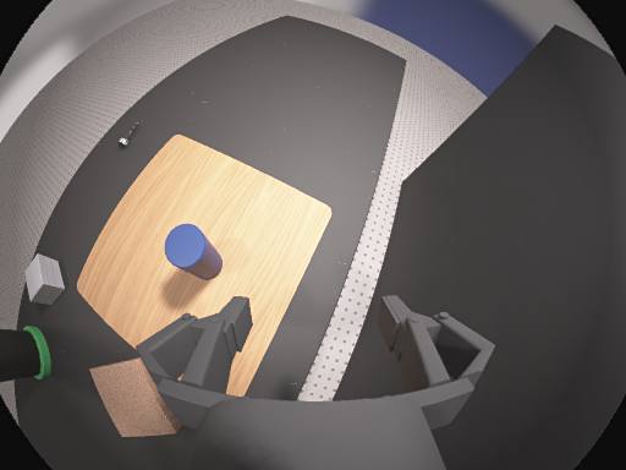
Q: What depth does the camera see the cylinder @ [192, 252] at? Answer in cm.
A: 15.8 cm
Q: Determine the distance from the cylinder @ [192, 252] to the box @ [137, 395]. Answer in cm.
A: 19.6 cm
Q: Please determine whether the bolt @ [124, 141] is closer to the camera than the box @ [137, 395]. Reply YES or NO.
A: NO
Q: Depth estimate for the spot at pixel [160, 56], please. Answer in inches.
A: 47.3 in
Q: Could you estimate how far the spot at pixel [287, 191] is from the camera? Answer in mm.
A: 288 mm
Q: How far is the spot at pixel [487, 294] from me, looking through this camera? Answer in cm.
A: 36.2 cm
